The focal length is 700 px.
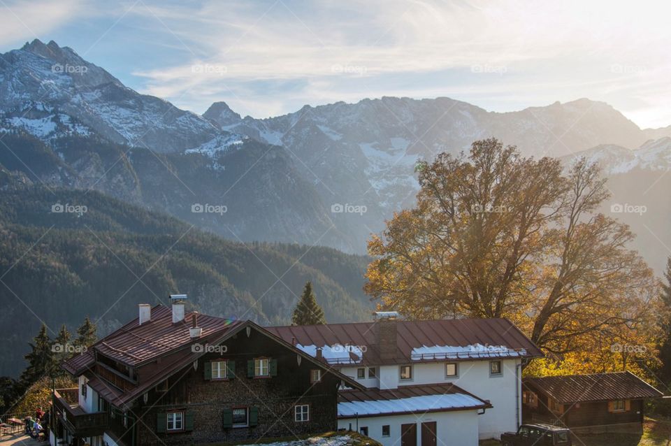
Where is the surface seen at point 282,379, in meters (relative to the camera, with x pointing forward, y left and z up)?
(33.91, 2.54, -7.52)

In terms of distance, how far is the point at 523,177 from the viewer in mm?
49594

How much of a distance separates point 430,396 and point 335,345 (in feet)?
19.0

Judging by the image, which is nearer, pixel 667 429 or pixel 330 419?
pixel 330 419

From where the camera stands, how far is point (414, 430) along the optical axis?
118 feet

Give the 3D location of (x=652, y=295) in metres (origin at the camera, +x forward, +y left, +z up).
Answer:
(45.94, -20.67, -4.72)

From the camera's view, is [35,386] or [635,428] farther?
[35,386]

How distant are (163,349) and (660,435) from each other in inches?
1188

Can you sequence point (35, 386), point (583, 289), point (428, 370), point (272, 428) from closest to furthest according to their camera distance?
1. point (272, 428)
2. point (428, 370)
3. point (583, 289)
4. point (35, 386)

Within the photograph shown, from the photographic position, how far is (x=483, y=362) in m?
40.4

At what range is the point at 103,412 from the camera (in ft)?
113

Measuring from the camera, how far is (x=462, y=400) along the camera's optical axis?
3756 cm

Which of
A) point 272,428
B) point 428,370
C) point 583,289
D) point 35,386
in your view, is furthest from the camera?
point 35,386

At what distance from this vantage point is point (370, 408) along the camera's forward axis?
35.4 m

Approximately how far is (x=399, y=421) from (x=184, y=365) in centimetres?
1134

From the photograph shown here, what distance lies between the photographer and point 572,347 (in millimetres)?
48375

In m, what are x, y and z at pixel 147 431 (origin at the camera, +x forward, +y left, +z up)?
(31.02, 8.26, -9.18)

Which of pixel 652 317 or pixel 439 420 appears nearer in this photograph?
pixel 439 420

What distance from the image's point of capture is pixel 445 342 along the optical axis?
40906 millimetres

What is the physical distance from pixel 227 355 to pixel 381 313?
34.4 ft

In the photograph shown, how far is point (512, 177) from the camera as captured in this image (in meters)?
49.7

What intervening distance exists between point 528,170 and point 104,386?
31122 mm

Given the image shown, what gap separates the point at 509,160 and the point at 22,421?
3978 centimetres
